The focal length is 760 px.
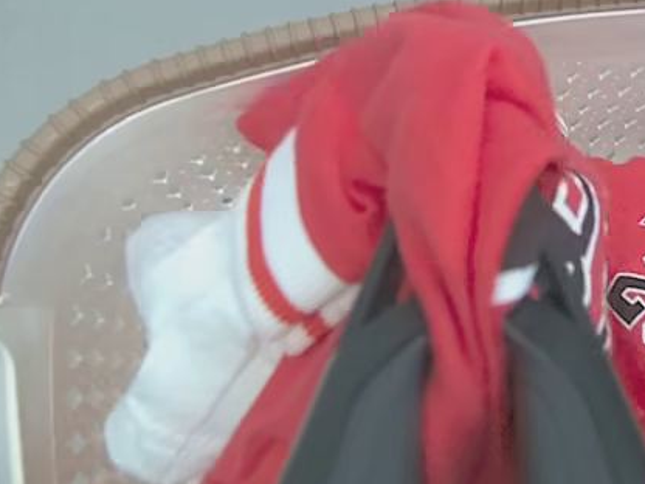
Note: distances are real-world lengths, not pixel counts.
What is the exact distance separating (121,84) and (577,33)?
138 millimetres

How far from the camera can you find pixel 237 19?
15.43 inches

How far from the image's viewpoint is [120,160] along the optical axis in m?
0.239

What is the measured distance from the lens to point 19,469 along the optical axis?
0.229 meters

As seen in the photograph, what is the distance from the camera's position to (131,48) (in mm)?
394

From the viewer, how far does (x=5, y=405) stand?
230mm

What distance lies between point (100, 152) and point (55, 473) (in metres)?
0.093

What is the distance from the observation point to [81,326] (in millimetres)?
265

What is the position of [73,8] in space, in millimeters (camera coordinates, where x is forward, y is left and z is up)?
(400, 122, 118)

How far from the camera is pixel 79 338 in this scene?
0.865 feet

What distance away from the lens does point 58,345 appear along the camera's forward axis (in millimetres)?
252

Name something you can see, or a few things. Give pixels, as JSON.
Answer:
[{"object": "clothing", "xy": [444, 129]}]

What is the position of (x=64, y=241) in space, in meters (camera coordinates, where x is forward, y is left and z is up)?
(0.241, 0.073, 0.001)
